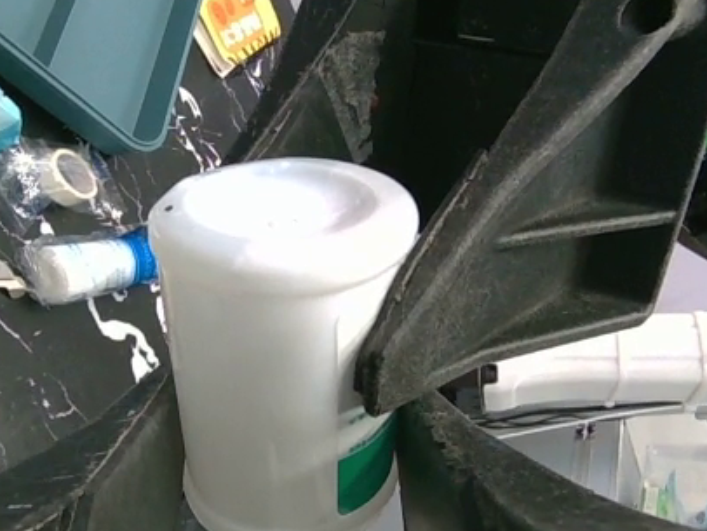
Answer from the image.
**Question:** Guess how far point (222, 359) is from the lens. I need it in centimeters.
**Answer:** Roughly 10.6 centimeters

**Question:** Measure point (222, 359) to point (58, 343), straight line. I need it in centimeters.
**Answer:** Roughly 27.7 centimeters

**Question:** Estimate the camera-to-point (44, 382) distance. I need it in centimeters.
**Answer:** Roughly 33.5 centimeters

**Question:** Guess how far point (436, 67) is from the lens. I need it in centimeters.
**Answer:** Roughly 17.0 centimeters

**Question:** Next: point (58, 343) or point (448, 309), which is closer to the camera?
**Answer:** Point (448, 309)

